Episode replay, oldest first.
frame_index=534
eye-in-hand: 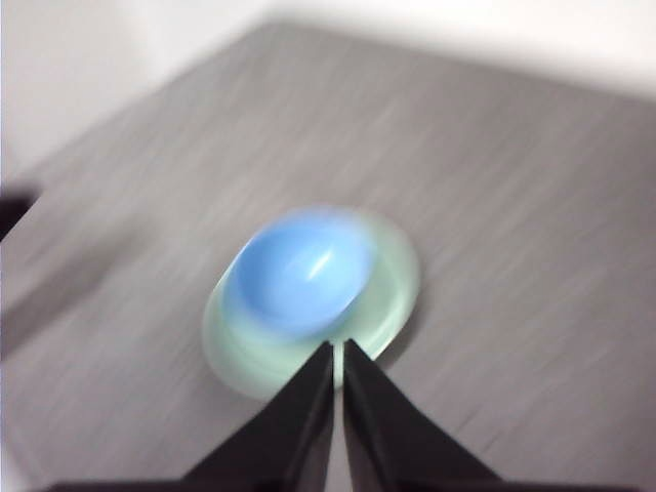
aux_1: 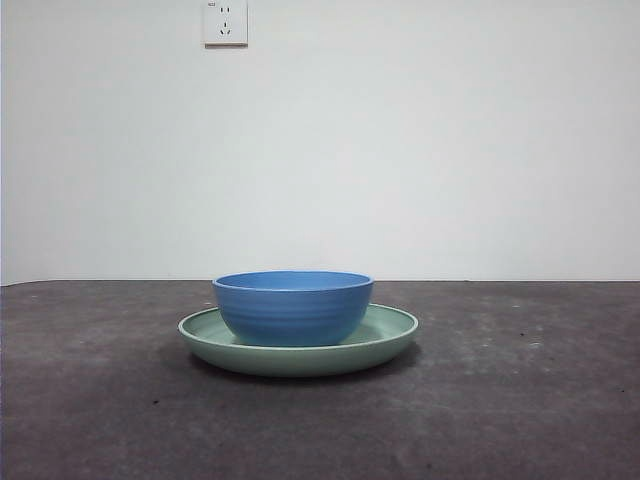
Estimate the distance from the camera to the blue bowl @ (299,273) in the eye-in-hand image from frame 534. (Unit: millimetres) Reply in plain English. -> The camera is 490 millimeters from the blue bowl @ (299,273) in the eye-in-hand image from frame 534.
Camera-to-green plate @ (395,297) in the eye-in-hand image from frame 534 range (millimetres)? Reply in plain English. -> Approximately 458 millimeters.
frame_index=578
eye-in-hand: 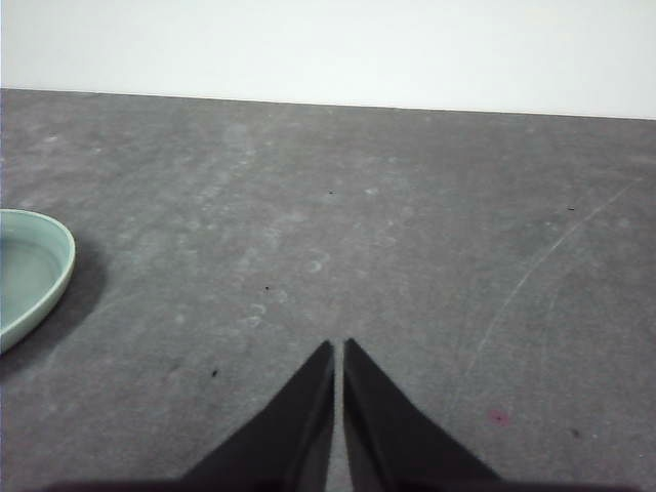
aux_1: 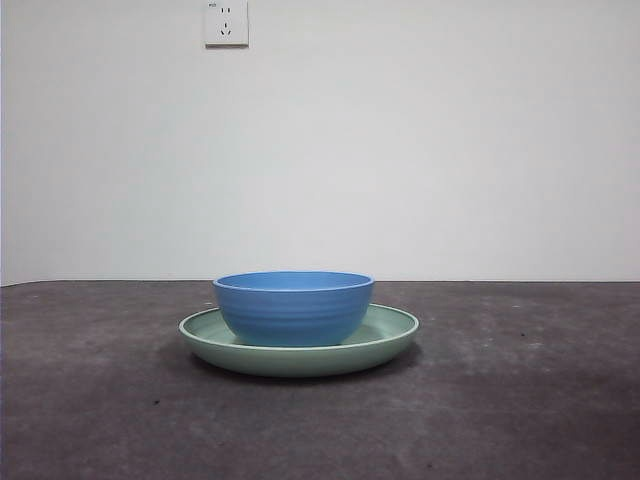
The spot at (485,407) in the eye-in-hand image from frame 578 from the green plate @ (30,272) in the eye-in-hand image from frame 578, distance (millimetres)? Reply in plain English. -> My estimate is 328 millimeters.
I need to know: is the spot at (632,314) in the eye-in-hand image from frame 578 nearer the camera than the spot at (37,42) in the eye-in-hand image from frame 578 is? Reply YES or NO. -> YES
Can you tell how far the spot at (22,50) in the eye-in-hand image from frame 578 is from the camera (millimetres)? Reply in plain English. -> About 734 millimeters.
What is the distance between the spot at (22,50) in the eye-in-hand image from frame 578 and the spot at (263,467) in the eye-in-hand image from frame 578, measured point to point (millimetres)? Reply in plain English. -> Straight line: 894 millimeters.
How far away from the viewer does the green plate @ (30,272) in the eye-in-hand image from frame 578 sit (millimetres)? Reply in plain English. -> Maybe 345 millimeters.
